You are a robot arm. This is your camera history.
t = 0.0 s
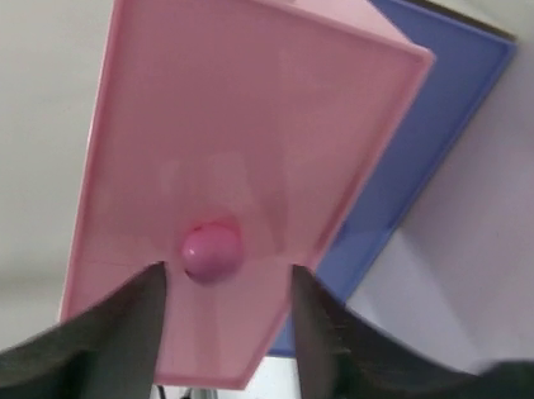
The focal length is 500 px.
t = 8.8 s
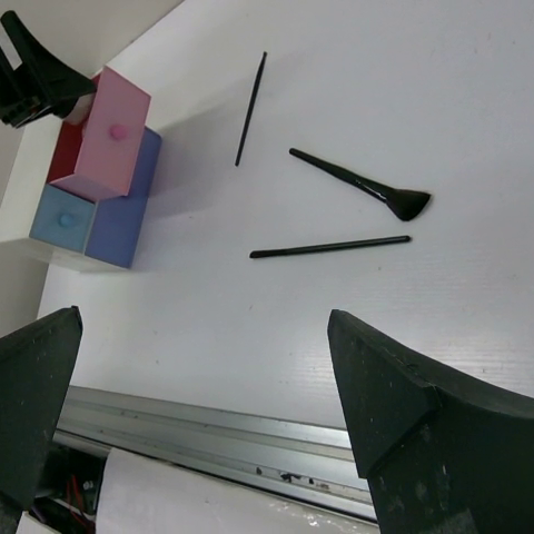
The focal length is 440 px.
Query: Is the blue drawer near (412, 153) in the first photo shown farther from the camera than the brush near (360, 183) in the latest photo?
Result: no
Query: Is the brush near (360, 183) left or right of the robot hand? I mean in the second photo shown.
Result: right
